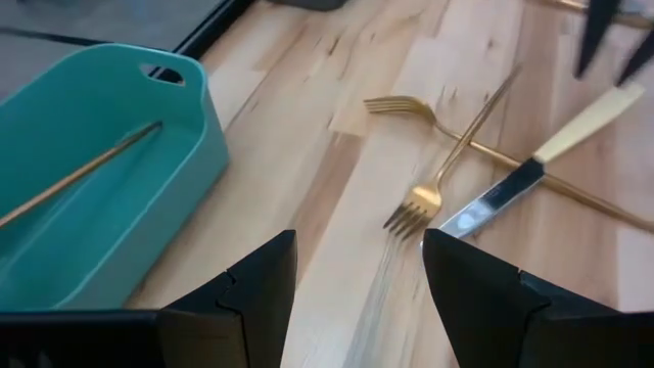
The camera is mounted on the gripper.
Relative to the pale handle, which way is the blade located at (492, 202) in the photo: right or left?
Options: right | left
Answer: left
Along the gripper's pointing axis, does a displacement of 30 centimetres bring the fingertips beyond the plane level with the pale handle?
Options: Yes | No
Answer: Yes
Determine whether a 5 centimetres forward translation of the gripper leaves the fingertips short of the point level with the blade.
Options: Yes | No
Answer: Yes
For reaching the blade, does the pale handle go up or down in the picture?
Options: down | up
Answer: down
